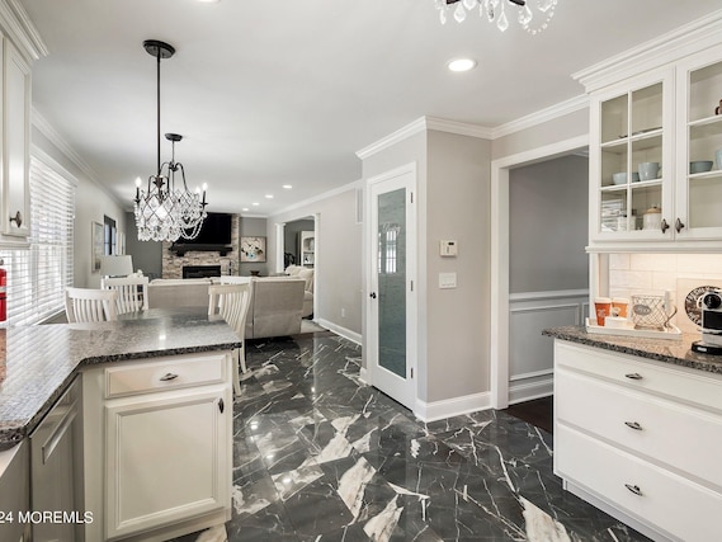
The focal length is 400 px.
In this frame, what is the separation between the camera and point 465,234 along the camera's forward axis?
133 inches

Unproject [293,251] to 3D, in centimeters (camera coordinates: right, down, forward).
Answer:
(-190, -54, 1153)

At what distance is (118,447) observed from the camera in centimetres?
170

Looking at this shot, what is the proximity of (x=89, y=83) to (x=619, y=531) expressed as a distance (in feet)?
12.9

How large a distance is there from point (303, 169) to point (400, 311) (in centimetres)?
260

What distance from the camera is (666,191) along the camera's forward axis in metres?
2.01

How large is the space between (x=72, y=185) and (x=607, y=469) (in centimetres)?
530

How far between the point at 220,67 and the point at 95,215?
4.34 metres

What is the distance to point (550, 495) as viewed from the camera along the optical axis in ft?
7.17

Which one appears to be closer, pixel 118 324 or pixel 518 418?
pixel 118 324

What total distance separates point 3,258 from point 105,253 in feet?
13.9

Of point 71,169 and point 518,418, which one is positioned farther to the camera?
point 71,169

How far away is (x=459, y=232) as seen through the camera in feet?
11.0

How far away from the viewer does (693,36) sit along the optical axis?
189cm

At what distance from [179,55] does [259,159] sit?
2479 millimetres

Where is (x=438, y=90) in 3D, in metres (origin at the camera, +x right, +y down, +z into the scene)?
(0.52, -1.20, 2.67)

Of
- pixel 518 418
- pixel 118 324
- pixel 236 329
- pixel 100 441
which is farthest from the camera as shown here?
pixel 236 329

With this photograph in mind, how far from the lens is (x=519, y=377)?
367 cm

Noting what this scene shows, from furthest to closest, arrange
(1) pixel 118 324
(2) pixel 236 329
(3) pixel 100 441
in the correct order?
(2) pixel 236 329, (1) pixel 118 324, (3) pixel 100 441

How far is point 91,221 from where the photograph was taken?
5.35m

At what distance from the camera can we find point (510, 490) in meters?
2.24

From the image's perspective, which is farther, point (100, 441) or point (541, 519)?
point (541, 519)

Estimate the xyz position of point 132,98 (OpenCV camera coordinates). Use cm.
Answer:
(-159, -121, 286)
